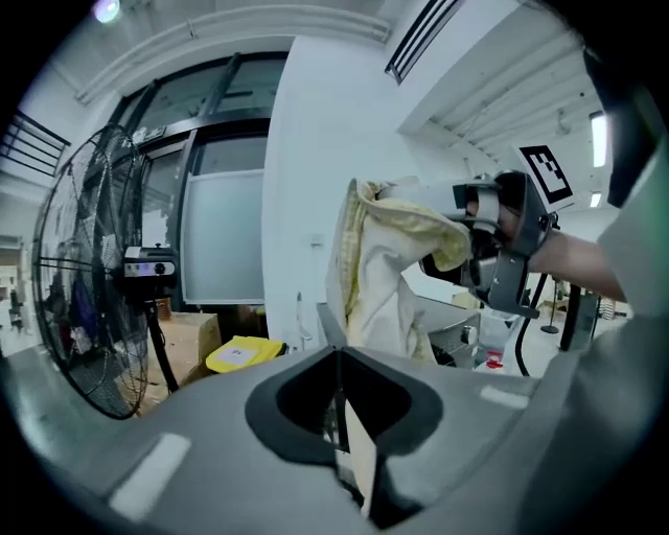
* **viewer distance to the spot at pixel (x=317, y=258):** 1076 mm
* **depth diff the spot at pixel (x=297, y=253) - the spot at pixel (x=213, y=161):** -159 mm
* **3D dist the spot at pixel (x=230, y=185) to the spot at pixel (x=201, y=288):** 999 mm
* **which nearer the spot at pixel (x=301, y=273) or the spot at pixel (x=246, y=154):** The spot at pixel (x=301, y=273)
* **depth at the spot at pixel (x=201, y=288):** 1179 mm
